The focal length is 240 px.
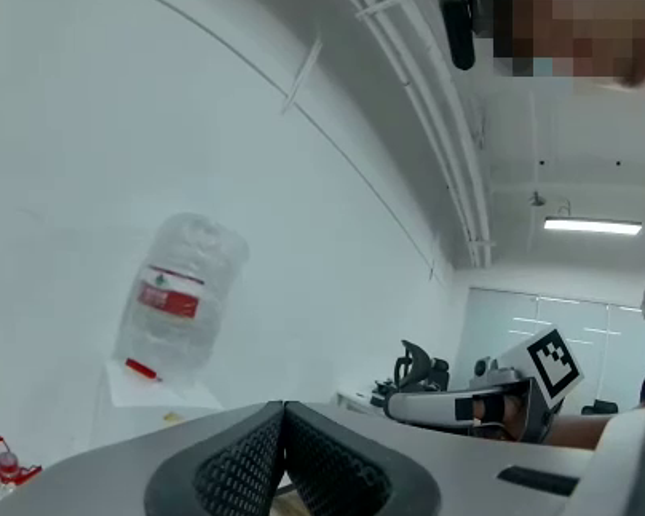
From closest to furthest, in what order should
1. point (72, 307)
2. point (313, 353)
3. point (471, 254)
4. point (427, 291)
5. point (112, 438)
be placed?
1. point (112, 438)
2. point (72, 307)
3. point (313, 353)
4. point (427, 291)
5. point (471, 254)

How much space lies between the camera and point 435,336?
2.792 m

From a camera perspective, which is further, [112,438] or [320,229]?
[320,229]

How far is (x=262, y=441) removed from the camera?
7.3cm

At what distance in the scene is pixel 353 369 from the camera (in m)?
1.494

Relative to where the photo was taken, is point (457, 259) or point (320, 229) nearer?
point (320, 229)

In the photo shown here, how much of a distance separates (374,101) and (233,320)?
70.12 inches

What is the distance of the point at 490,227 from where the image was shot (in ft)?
8.797

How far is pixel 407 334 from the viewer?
214.6 cm

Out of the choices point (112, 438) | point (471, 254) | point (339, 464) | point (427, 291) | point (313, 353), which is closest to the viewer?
point (339, 464)

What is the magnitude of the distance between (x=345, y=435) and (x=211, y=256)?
0.568 metres

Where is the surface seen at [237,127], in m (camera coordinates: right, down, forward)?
(-0.330, -0.542, 0.885)

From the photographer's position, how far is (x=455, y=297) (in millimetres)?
3303

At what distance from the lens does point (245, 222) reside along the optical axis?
921mm

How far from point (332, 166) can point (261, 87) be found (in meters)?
0.563

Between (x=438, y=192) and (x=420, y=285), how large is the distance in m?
1.180

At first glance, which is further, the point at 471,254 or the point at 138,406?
the point at 471,254

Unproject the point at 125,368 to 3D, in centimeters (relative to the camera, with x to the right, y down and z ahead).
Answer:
(-50.6, 28.3, 45.8)

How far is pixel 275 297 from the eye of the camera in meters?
1.030

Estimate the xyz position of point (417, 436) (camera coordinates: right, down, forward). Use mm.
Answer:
(33, 57, 66)

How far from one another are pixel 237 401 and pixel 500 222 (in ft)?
11.588

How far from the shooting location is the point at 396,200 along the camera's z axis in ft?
6.271

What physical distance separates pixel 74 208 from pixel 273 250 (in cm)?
74.9
